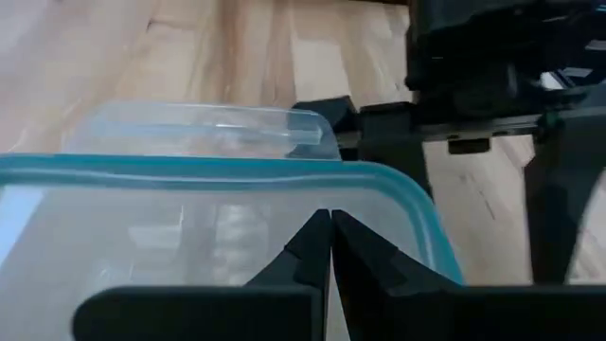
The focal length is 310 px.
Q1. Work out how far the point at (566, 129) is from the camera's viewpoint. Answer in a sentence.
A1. It's about 11.3 cm away.

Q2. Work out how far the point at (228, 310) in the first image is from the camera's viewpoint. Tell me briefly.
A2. Looks like 3.5 cm.

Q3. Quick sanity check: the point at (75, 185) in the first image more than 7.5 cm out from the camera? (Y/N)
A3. Y

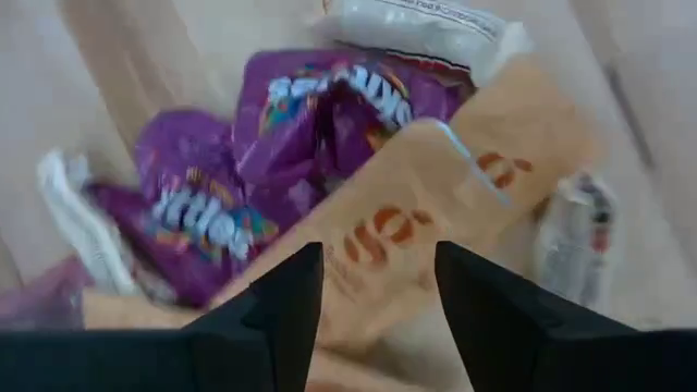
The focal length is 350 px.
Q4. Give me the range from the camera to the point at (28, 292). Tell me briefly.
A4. Estimated at 14.9 cm.

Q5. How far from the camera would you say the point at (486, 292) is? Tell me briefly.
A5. Maybe 7.6 cm.

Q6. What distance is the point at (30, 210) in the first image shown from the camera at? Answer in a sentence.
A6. The depth is 14.6 cm.

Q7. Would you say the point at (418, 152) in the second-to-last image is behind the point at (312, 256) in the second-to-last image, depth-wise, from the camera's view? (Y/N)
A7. Y

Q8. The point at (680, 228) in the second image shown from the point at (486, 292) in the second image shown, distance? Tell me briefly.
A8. Estimated: 10.9 cm.

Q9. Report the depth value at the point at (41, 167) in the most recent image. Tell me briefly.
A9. Depth: 13.8 cm.

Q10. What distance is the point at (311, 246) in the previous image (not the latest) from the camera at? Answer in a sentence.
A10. It's 7.6 cm away.

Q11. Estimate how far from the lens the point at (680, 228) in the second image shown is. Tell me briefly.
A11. Looks like 13.1 cm.

